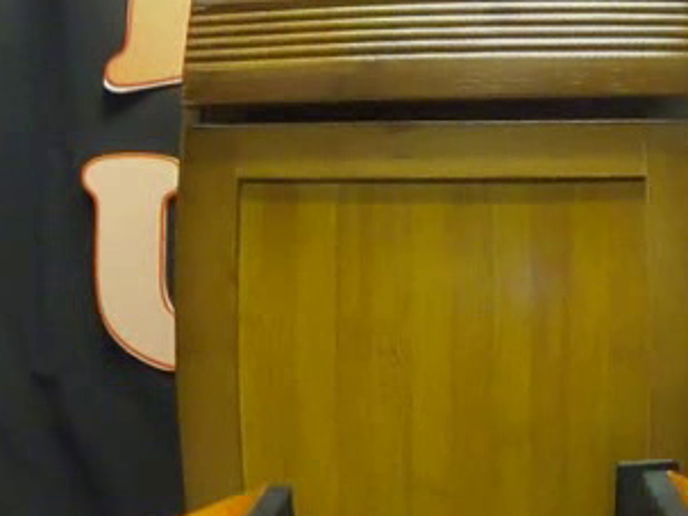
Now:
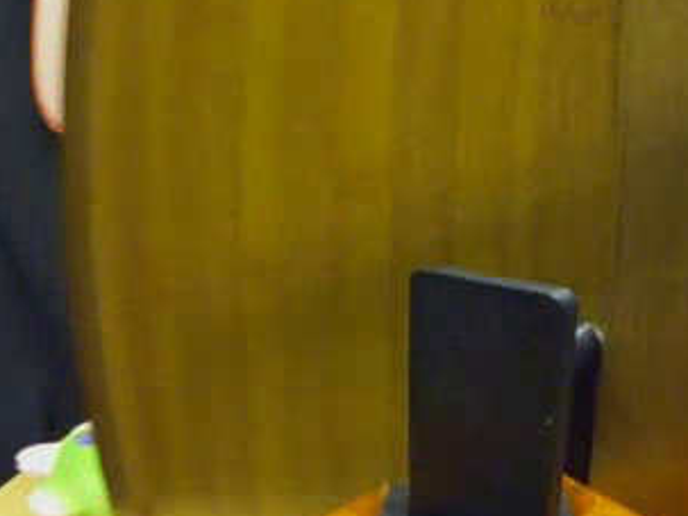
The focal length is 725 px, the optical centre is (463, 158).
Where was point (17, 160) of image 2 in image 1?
[81, 365]
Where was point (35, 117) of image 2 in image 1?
[100, 330]
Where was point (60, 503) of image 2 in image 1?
out of view
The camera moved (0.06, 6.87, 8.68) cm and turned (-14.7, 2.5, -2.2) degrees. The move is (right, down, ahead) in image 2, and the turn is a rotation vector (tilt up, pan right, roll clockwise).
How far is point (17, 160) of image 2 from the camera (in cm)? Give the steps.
In image 1: (81, 365)
Lens distortion: too large to triangulate
Estimated depth ≈ 82.9 cm
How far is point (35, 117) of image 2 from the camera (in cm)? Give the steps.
In image 1: (100, 330)
Lens distortion: too large to triangulate
Estimated depth ≈ 81.5 cm
